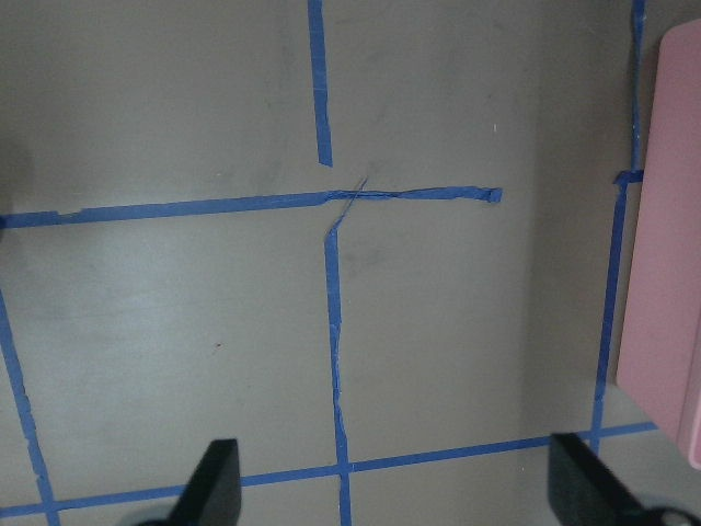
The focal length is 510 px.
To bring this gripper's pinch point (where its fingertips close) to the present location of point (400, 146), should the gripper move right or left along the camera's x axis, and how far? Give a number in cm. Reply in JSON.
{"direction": "right", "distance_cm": 2.3}

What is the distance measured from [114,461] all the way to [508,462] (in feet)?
1.12

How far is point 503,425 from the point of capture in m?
0.45

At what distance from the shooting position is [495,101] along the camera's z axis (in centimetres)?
37.2

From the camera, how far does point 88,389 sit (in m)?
0.39

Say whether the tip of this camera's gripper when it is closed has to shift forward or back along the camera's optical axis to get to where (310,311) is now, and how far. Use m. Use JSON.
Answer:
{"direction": "forward", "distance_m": 0.237}

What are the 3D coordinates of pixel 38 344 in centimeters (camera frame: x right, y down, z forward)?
(-23.2, 5.9, 37.5)

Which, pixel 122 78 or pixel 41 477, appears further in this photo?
pixel 41 477

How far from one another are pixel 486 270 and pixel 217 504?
32.2 centimetres

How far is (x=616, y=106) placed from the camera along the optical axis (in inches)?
15.16

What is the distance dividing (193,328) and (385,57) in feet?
0.80

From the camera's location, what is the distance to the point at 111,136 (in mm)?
343

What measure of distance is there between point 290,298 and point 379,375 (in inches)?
3.93

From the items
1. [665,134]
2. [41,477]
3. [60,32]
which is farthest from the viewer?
[41,477]

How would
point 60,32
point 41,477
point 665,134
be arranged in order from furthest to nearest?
1. point 41,477
2. point 665,134
3. point 60,32

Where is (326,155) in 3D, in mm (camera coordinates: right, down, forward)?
(-18, -79, 366)

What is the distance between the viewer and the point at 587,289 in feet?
1.40

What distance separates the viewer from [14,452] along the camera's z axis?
39.6 cm

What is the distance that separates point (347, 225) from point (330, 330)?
0.282 ft

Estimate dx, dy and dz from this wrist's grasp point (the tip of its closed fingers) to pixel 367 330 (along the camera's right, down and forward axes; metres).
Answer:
(0.000, -0.005, 0.248)

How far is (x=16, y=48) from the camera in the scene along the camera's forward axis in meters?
0.32

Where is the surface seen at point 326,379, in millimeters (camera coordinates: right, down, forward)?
(-20, 94, 415)

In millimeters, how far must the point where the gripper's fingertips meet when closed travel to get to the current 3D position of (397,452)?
304

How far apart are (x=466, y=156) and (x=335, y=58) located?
0.12 m

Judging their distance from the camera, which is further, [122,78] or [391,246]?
[391,246]

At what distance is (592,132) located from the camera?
1.273ft

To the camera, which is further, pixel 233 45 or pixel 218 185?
pixel 218 185
